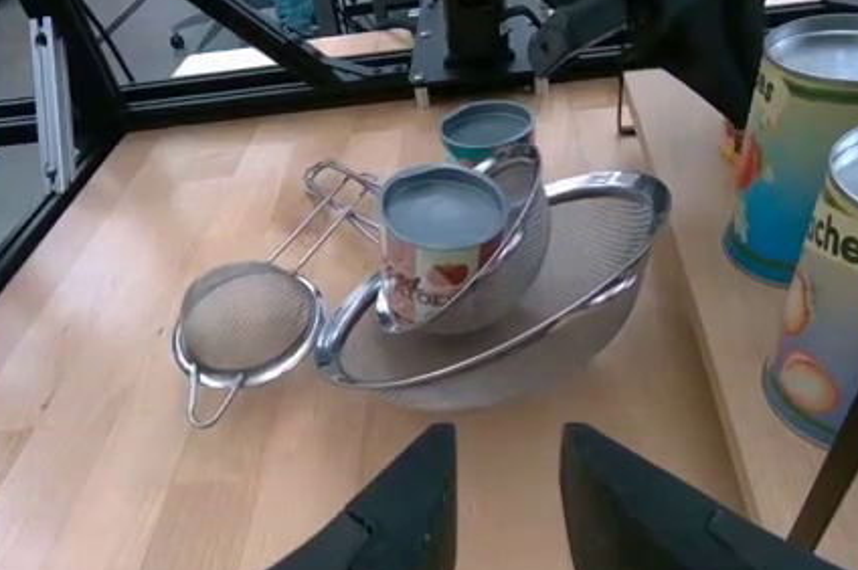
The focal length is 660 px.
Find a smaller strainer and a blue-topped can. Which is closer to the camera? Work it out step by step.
Smaller strainer: at (249, 324), depth ≈ 34.8 cm
Blue-topped can: at (492, 124), depth ≈ 42.9 cm
Comparison: 34.8 < 42.9
Closer to the camera: smaller strainer
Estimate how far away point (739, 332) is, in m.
0.288
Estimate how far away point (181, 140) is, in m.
0.602
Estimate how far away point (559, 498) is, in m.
0.290
